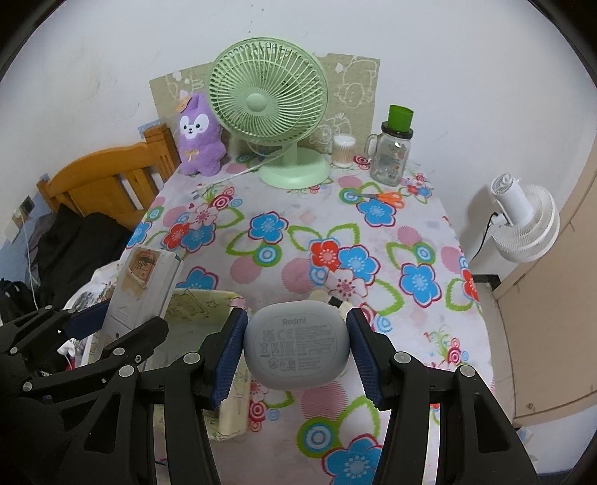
Q1. Give me the range from the camera to the spot at pixel <146, 223>. (Unit: centimeters) Use a full sentence.
A1. The scene depth at the spot at pixel <146, 223> is 44.9 cm.

Q2. Give me the range from the camera to the spot at pixel <356, 113>. (Unit: centimeters) Use a full sentence.
A2. The scene depth at the spot at pixel <356, 113> is 49.0 cm.

Q3. Give me the range from the camera to the spot at pixel <337, 221>. (Unit: centimeters) Use a full sentence.
A3. The scene depth at the spot at pixel <337, 221> is 42.7 cm.

Q4. Give me the range from the camera to the spot at pixel <452, 247>. (Unit: centimeters) Use a full sentence.
A4. The scene depth at the spot at pixel <452, 247> is 38.1 cm.

Q5. Give me the range from the camera to the spot at pixel <273, 443>. (Unit: centimeters) Use a full sentence.
A5. The scene depth at the spot at pixel <273, 443> is 20.9 cm.

Q6. Give me the range from the camera to the spot at pixel <320, 350>. (Unit: centimeters) Use a full sentence.
A6. The scene depth at the spot at pixel <320, 350> is 9.8 cm.

